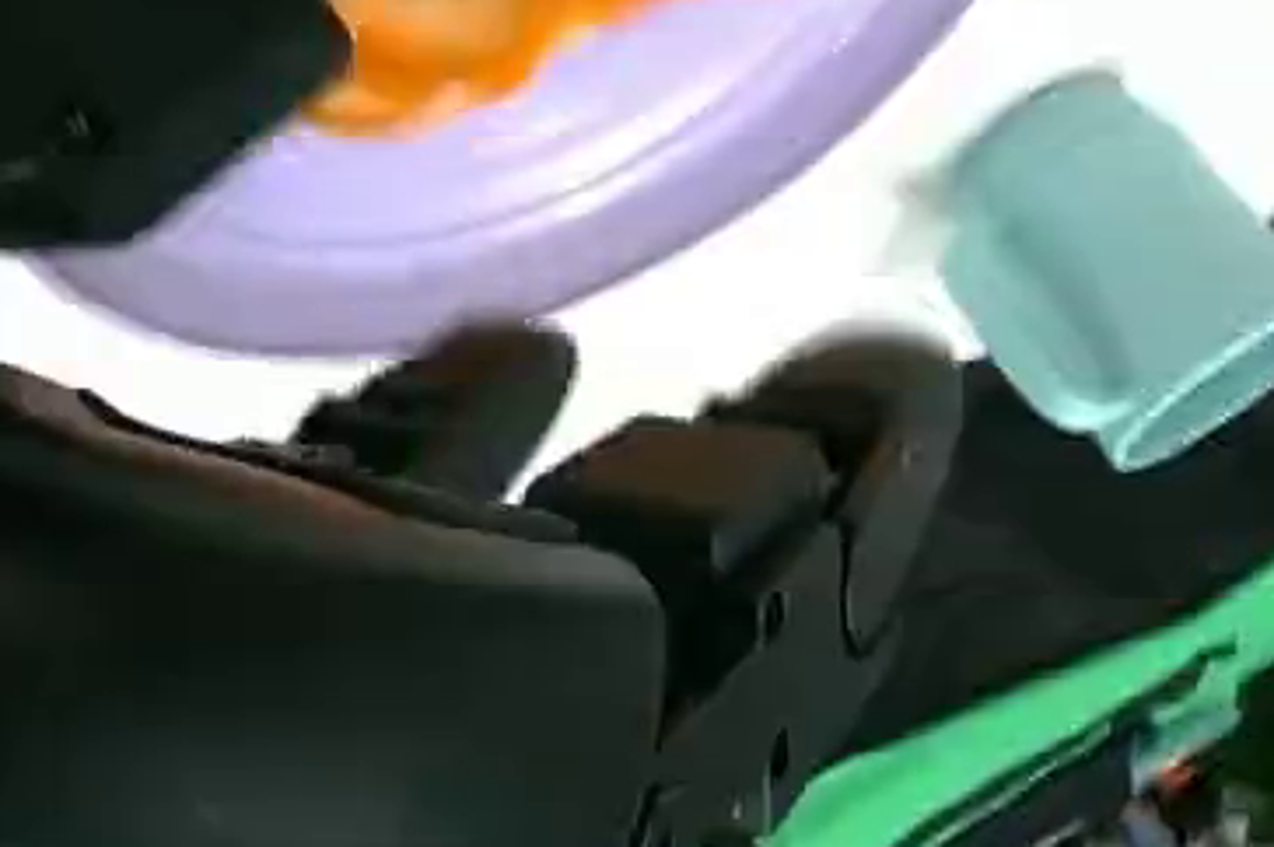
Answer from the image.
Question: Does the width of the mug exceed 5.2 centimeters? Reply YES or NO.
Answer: YES

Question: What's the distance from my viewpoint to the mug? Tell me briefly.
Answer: Along the camera's viewing axis, the mug is 35.9 centimeters out.

